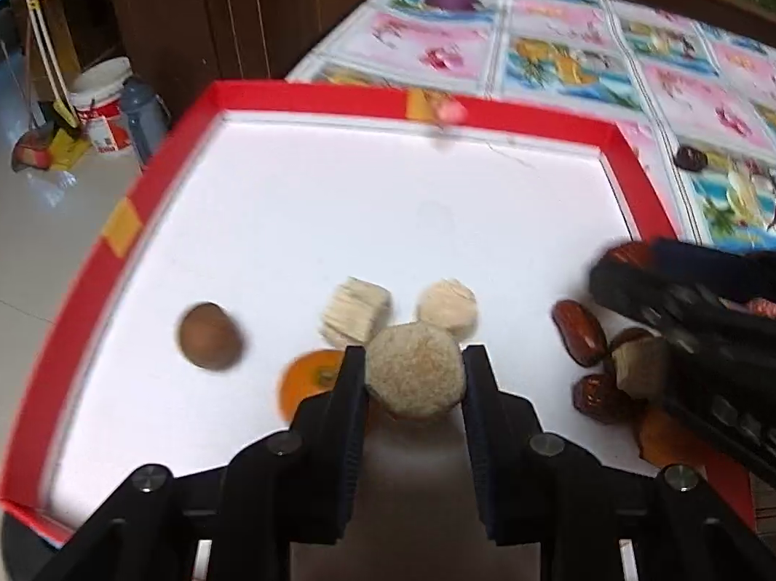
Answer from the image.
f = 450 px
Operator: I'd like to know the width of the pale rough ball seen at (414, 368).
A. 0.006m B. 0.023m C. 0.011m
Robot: B.
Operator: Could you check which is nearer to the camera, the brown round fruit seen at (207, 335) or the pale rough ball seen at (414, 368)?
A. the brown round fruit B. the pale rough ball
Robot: B.
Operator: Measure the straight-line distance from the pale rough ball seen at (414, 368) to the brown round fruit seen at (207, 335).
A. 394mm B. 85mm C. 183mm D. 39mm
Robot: B.
